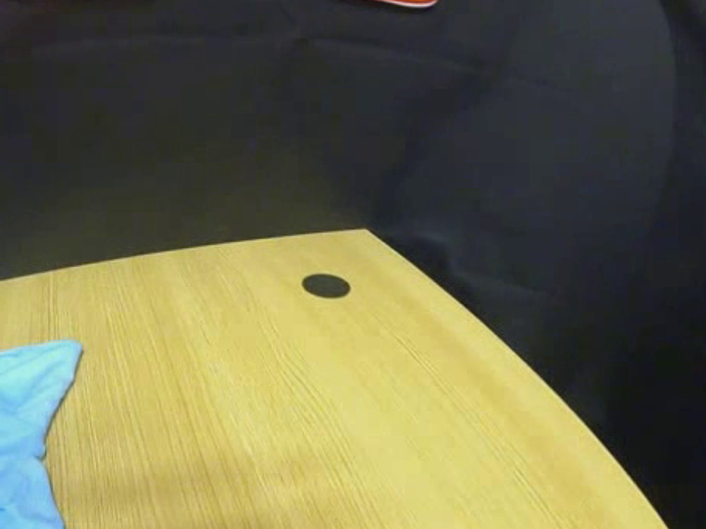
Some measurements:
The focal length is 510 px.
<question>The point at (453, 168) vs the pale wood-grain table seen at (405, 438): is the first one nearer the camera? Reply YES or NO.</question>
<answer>NO</answer>
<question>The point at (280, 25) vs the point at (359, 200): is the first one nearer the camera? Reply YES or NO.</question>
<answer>YES</answer>
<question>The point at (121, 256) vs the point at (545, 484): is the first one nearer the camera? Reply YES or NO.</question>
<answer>NO</answer>
